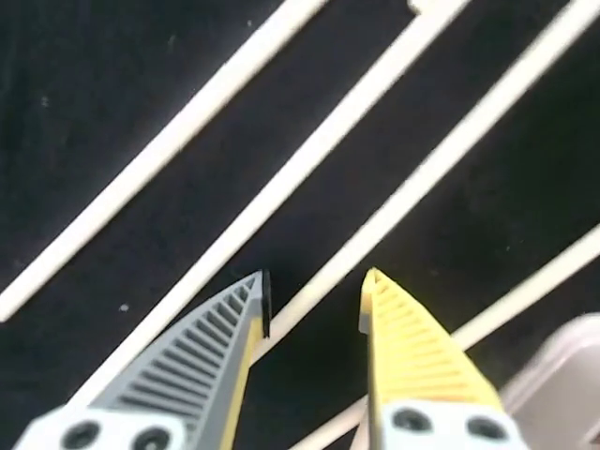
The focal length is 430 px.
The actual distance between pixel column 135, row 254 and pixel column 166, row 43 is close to 6cm.
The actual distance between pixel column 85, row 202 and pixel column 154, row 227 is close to 2cm.
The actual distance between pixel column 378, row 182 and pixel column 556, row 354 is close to 8cm.
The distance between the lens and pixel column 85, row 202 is 12cm.
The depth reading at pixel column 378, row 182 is 12cm.
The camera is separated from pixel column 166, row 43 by 11cm.
